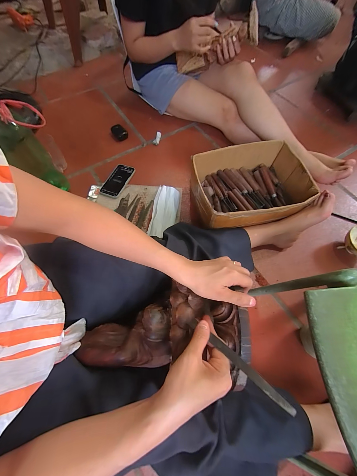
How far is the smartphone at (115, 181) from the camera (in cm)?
72.7
